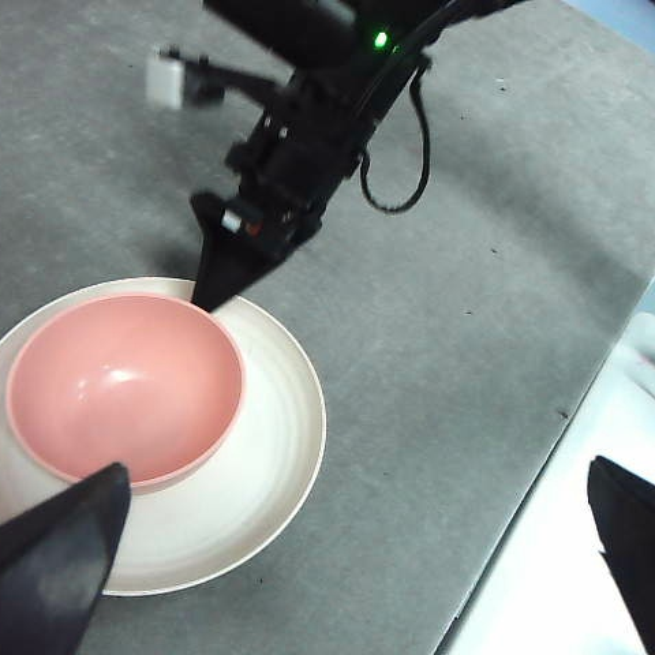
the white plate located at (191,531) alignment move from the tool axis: left 9.7 centimetres, down 16.0 centimetres
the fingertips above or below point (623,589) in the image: above
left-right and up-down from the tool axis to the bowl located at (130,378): left 14.5 centimetres, down 9.4 centimetres
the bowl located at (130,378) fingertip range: 30.2 centimetres
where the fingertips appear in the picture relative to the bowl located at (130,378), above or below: below
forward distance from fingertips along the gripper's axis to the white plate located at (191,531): 18.4 centimetres
